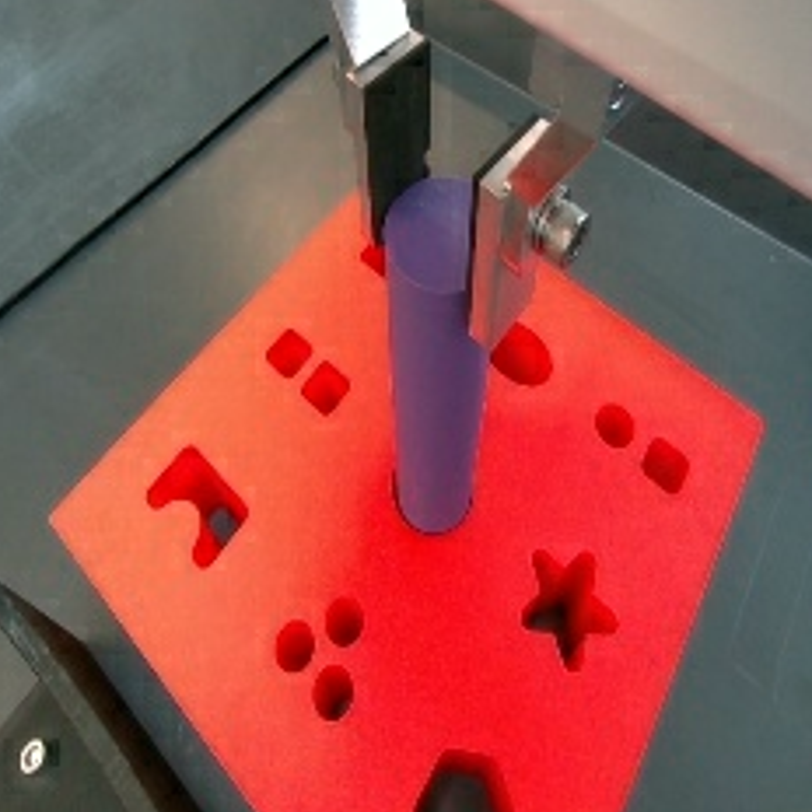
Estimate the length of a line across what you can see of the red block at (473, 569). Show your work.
Actual size: about 24.3 cm
Opposite edges: (124, 438), (681, 647)
Apparent size = sqrt((681 - 124)^2 + (647 - 438)^2) = 595 px
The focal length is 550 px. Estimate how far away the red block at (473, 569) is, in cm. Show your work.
Distance from the camera = focal length * actual size / apparent size = 550 * 24.3 / 595 = 22.5 cm
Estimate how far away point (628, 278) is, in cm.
35.7
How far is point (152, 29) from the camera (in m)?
0.386
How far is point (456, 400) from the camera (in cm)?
16.6
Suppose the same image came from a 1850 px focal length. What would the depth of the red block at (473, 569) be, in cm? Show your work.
Distance from the camera = focal length * actual size / apparent size = 1850 * 24.3 / 595 = 75.6 cm
